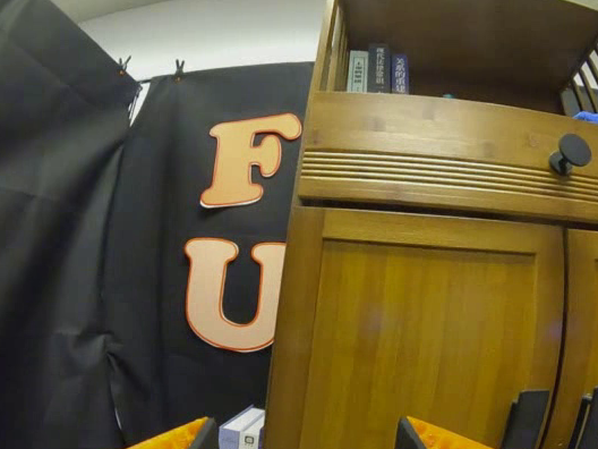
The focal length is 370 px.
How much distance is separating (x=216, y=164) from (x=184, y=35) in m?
1.129

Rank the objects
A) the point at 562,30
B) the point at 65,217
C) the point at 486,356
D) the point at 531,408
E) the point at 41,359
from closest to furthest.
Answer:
the point at 531,408 < the point at 486,356 < the point at 562,30 < the point at 41,359 < the point at 65,217

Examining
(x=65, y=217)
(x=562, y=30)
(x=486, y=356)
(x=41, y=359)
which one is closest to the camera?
(x=486, y=356)

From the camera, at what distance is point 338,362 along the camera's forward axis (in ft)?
1.027

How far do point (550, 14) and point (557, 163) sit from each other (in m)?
0.489

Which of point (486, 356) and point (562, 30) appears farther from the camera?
point (562, 30)

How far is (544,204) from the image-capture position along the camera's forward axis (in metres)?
0.302

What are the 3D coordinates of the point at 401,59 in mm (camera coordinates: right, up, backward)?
(188, 354, -599)

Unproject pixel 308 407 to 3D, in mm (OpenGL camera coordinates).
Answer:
(8, -197, -306)

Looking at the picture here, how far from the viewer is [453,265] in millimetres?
314

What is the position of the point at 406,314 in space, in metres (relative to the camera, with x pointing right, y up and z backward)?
(0.098, -0.093, -0.313)

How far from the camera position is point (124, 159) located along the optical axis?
977 mm

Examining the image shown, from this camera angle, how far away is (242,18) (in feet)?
4.829

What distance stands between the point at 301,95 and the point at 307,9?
32.40 inches

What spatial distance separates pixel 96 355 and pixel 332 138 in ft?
2.732

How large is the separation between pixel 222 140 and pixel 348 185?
71.8cm

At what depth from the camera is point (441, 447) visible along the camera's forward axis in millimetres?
106

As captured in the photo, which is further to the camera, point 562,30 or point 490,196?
point 562,30

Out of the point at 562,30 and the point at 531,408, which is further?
the point at 562,30

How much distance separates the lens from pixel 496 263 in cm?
30.6

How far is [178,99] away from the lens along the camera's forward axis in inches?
41.64

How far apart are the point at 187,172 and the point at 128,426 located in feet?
2.694

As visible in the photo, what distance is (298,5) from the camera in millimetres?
1416
